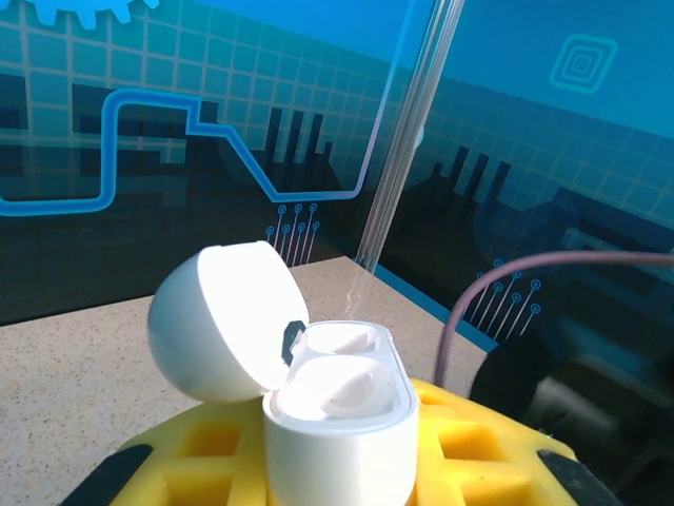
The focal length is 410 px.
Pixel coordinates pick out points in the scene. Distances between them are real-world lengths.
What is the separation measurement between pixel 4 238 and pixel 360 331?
52.8 centimetres

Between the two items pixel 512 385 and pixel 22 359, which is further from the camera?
pixel 22 359

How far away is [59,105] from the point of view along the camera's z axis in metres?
0.44

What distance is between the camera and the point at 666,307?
1.908ft

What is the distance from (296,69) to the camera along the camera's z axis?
0.61 meters

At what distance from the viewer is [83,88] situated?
44.5 cm

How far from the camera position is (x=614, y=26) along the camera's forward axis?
583mm

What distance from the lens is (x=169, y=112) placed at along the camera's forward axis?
0.52 m

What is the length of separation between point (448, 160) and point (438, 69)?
17.2 cm

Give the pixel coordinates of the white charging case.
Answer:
[342,416]

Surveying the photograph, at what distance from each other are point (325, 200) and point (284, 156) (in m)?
0.14

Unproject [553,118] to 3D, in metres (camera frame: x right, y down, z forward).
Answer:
(0.349, -0.215, 0.654)

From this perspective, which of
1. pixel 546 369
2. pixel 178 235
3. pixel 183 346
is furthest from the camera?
pixel 178 235

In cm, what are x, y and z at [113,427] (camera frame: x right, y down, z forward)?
(-22.7, 17.8, 41.2)

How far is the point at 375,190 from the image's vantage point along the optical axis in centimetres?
88.3

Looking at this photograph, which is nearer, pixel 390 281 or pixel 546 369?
pixel 546 369

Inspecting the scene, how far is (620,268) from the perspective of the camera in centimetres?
61.5

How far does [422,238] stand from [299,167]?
311mm
